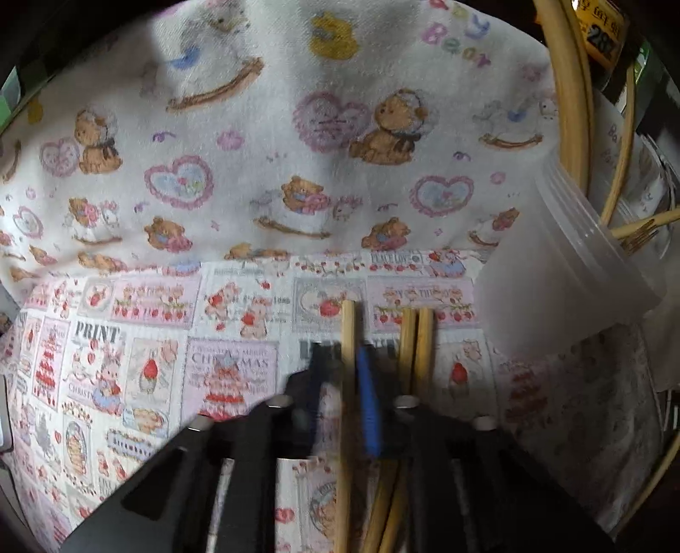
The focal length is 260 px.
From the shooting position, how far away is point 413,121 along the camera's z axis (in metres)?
0.087

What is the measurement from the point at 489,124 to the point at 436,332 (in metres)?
0.114

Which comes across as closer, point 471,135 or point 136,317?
point 471,135

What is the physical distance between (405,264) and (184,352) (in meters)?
0.145

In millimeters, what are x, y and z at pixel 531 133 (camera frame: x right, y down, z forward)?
(95, -73, 85)

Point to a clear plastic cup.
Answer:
[565,276]

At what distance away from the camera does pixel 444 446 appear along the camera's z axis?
0.058 meters

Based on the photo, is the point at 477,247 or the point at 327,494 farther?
the point at 477,247

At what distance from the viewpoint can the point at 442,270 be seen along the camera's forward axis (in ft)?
0.539

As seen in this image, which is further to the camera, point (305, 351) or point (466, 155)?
point (305, 351)

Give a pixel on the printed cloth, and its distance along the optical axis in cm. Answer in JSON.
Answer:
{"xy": [127, 340], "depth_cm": 12.3}

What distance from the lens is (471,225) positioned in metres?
0.150

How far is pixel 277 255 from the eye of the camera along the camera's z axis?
0.158 metres

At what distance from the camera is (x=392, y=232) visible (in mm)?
152

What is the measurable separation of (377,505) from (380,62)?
0.184m

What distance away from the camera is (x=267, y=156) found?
0.315 feet

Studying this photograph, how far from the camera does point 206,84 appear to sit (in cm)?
6.2

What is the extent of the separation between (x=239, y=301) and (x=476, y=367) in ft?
0.471

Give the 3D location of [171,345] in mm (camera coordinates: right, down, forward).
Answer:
(-97, 36, 126)
